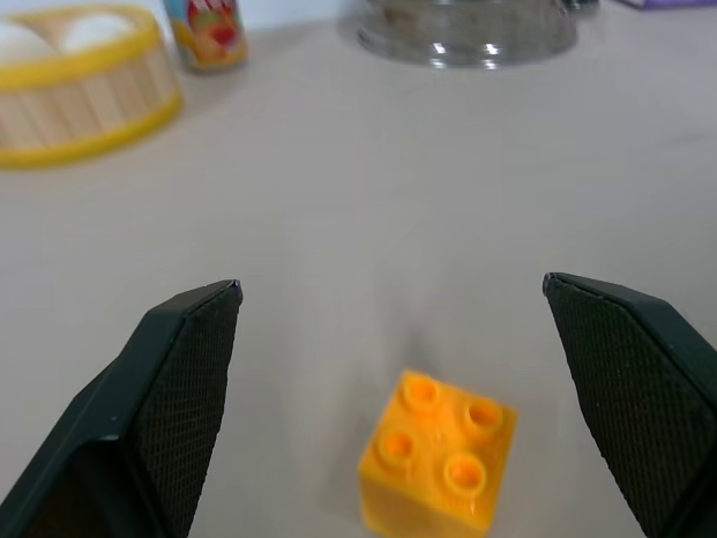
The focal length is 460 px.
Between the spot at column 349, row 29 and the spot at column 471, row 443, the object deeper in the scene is the spot at column 349, row 29.
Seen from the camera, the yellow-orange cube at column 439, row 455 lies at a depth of 0.11 m.
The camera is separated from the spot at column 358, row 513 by 0.13 m.
